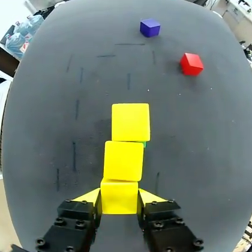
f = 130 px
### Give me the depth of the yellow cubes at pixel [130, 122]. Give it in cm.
Roughly 10 cm.

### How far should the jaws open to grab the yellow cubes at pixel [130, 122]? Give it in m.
Something like 0.03 m.

